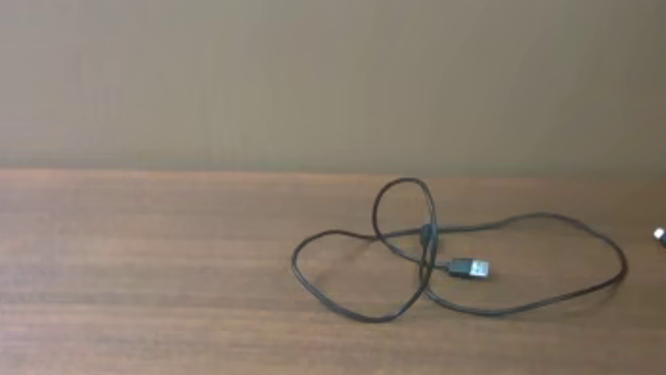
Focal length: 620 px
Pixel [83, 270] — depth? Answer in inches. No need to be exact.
20 inches
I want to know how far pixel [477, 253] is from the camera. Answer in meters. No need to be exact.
0.49 meters
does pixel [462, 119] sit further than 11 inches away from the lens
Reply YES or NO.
YES
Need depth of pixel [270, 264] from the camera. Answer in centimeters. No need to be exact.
49 centimeters
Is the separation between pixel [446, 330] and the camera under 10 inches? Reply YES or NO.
NO
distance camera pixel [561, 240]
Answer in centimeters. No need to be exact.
50 centimeters
